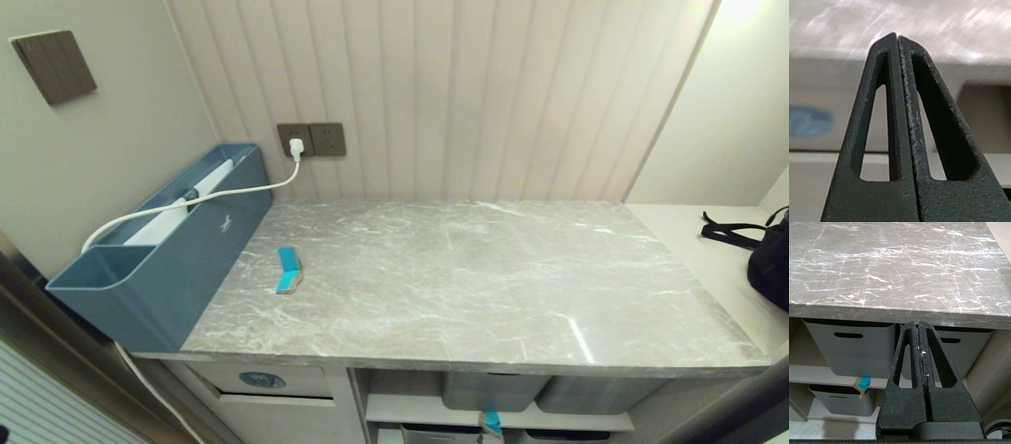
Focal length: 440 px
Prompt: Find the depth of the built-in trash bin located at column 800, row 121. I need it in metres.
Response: 0.635 m

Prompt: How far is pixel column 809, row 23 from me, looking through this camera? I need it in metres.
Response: 0.465 m

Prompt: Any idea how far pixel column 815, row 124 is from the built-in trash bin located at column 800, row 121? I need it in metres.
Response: 0.024 m

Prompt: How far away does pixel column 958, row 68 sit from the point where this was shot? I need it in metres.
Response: 0.486 m

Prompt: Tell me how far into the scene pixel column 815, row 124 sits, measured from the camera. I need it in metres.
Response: 0.647 m

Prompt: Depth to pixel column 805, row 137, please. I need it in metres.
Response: 0.681 m

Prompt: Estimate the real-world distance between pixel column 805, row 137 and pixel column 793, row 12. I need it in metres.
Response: 0.260 m

